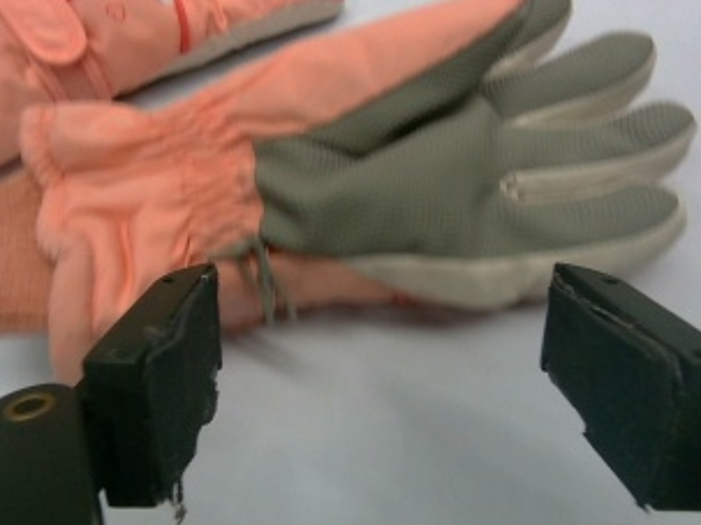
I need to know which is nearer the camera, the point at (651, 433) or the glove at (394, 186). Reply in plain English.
Of the point at (651, 433) and the glove at (394, 186), the shallower in depth is the point at (651, 433).
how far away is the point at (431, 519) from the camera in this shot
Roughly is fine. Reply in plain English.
From where the picture was taken, the point at (431, 519) is about 0.13 metres away.
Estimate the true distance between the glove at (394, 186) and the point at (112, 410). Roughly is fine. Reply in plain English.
The distance from the glove at (394, 186) to the point at (112, 410) is 0.09 metres.
